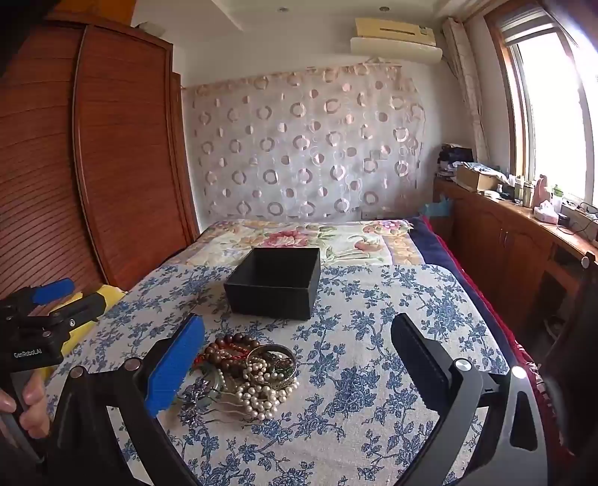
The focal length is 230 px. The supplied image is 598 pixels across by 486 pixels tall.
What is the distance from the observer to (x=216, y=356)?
0.796 ft

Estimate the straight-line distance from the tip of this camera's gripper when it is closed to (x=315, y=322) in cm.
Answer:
20.0

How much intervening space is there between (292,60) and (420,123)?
134.7 centimetres

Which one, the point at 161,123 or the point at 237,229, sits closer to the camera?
the point at 161,123

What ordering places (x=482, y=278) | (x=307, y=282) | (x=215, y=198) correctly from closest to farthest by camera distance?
(x=307, y=282) < (x=482, y=278) < (x=215, y=198)

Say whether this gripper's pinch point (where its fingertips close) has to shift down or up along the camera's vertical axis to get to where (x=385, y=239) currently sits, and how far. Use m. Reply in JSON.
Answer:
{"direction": "up", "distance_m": 0.111}

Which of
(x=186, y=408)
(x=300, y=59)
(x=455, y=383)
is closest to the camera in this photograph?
(x=455, y=383)

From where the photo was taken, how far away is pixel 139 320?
0.330m

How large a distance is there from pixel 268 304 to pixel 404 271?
0.872ft

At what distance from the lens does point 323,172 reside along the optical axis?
2.054 metres

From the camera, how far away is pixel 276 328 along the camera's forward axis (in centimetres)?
31.3

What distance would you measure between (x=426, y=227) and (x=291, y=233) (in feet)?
2.792

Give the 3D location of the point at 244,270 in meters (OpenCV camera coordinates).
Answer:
(-0.092, 0.032, 0.392)

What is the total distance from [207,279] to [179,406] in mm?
291

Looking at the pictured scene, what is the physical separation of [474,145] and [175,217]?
243.9 centimetres

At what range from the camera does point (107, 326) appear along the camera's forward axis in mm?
310

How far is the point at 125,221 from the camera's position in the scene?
0.873 meters

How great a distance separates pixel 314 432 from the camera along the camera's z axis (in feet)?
0.557

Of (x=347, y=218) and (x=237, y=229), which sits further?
(x=347, y=218)

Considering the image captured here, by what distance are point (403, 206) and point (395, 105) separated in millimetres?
986

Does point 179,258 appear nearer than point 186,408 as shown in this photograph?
No

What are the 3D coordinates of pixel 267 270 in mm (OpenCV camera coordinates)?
(-58, 36, 438)

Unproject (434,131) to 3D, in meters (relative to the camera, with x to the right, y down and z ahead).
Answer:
(1.301, -1.154, 1.698)

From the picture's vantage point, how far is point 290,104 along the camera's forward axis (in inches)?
71.11

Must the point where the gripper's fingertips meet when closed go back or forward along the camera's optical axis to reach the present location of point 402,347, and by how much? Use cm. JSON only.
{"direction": "back", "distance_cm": 4.0}

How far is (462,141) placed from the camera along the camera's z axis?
1.662m

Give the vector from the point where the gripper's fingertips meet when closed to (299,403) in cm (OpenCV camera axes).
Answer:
(0.0, 12.1, 7.5)
